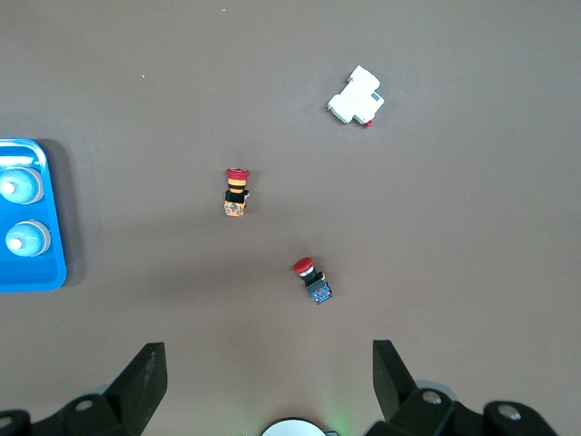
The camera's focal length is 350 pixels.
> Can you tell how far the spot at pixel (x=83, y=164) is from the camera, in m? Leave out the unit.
0.601
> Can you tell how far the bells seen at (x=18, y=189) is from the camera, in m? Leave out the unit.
0.571
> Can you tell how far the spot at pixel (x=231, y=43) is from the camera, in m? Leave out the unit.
0.559
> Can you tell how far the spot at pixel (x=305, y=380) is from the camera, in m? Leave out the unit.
0.673
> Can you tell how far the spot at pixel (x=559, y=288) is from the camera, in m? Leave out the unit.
0.630
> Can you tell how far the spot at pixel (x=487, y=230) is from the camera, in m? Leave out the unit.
0.611
